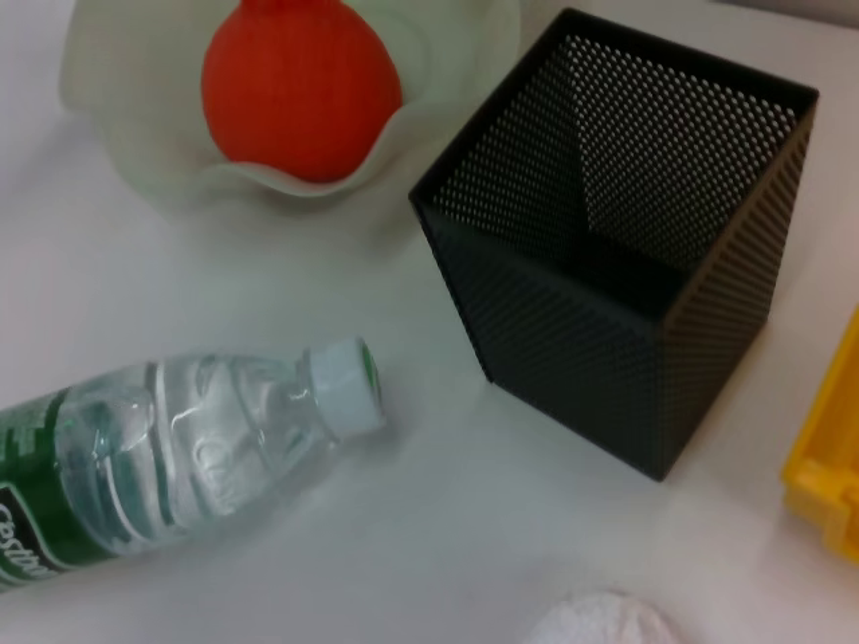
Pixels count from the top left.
* **the white cap seen at x=344, y=374 long side:** 3 cm.
* **width (the white cap seen at x=344, y=374):** 2 cm.
* **the white cap seen at x=344, y=374 depth from viewpoint:** 27 cm.
